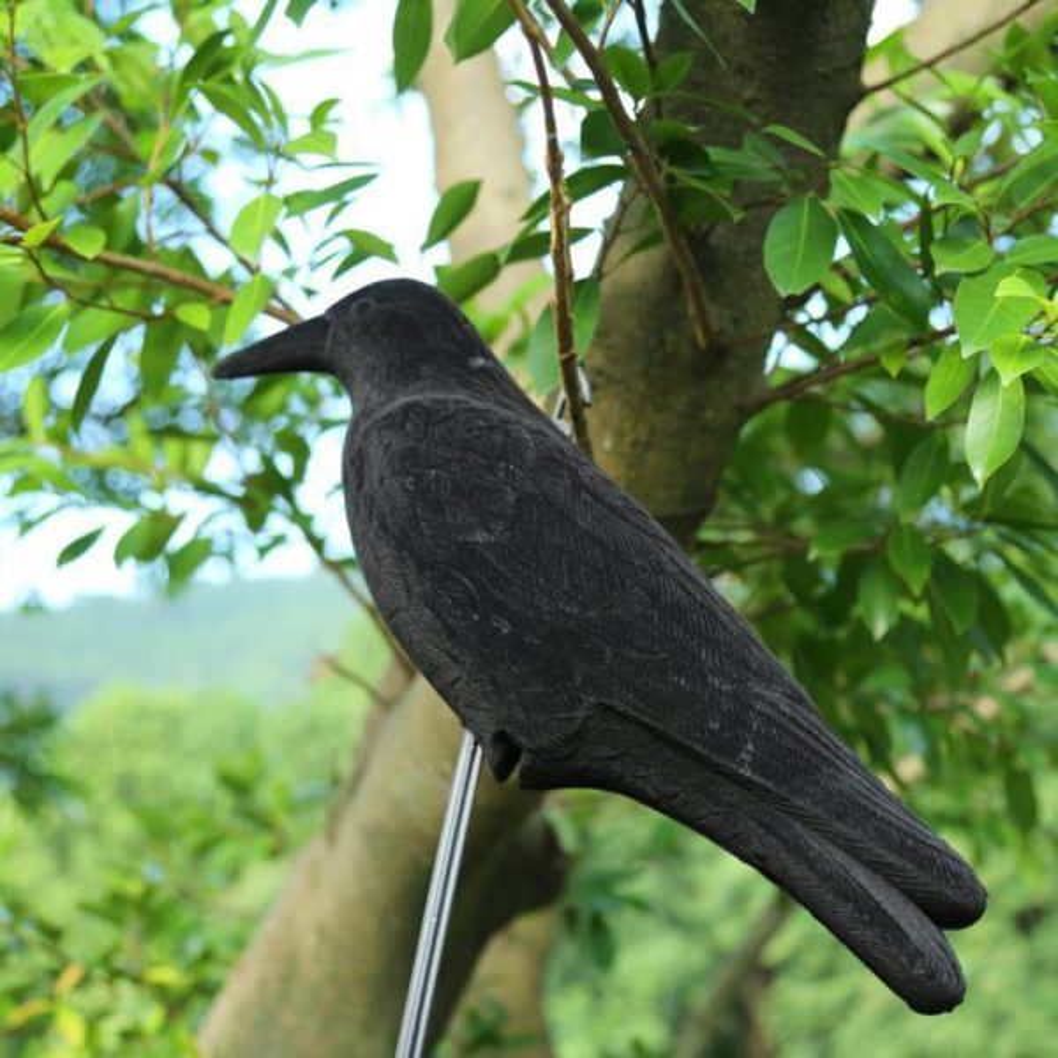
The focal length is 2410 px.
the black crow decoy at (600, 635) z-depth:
86.6 centimetres.
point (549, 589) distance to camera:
87.4 centimetres.
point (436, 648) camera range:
88.4 centimetres.
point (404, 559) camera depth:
89.3 centimetres.
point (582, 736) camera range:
86.0 centimetres.
